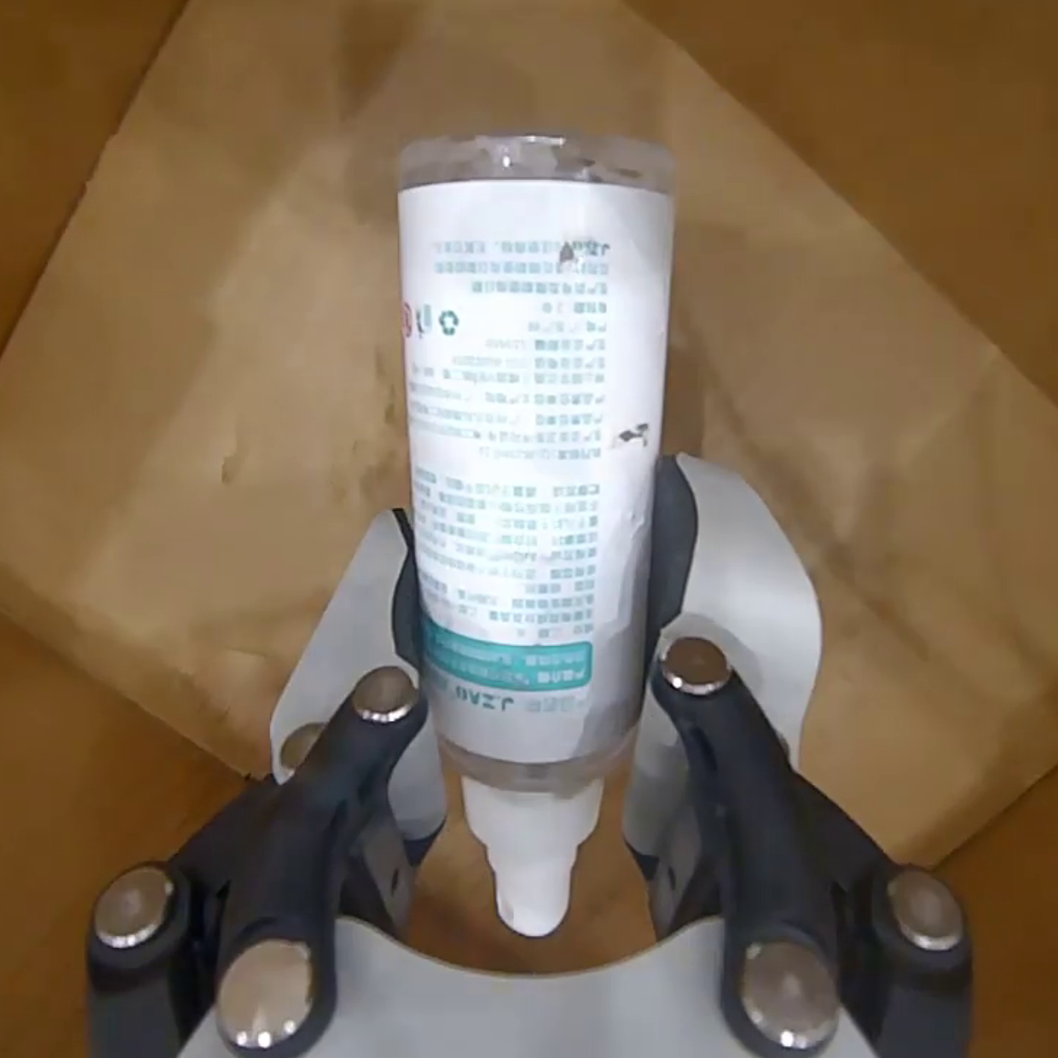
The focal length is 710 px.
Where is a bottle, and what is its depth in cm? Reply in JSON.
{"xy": [534, 245], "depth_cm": 8.2}
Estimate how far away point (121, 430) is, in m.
0.181
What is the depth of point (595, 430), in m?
0.092
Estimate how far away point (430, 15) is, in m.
0.151
